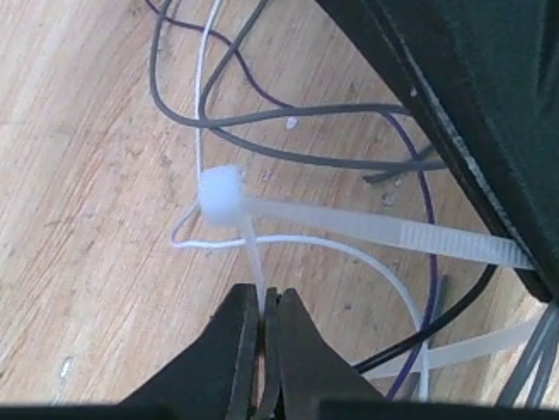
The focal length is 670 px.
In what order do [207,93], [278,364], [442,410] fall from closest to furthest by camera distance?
[442,410] → [278,364] → [207,93]

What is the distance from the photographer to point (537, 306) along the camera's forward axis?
19.9cm

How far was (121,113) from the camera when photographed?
1.039ft

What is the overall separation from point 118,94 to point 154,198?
0.065 metres

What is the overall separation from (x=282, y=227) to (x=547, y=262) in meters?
0.149

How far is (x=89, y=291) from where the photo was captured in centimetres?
28.9

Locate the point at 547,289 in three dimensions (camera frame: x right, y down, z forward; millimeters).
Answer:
(46, 14, 114)

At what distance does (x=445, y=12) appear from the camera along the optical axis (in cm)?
9.6

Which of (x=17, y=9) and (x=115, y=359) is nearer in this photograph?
(x=115, y=359)

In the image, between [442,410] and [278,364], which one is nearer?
[442,410]

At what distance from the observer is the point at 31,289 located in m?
0.308

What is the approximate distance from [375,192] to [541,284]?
12.6cm

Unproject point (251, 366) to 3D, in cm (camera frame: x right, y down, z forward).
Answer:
(-0.4, 2.2, 9.5)

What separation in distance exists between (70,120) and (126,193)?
64 millimetres

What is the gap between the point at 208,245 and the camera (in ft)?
0.871

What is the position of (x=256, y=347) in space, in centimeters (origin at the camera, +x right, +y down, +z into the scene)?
(-0.4, 2.2, 10.5)

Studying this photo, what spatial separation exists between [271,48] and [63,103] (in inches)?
4.81

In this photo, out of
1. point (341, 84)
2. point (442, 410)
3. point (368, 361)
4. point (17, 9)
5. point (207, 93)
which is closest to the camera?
point (442, 410)

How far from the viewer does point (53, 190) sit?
322 millimetres

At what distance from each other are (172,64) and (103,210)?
75mm

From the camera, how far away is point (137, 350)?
26.6 cm

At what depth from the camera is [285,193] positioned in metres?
0.256

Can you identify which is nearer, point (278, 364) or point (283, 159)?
point (278, 364)
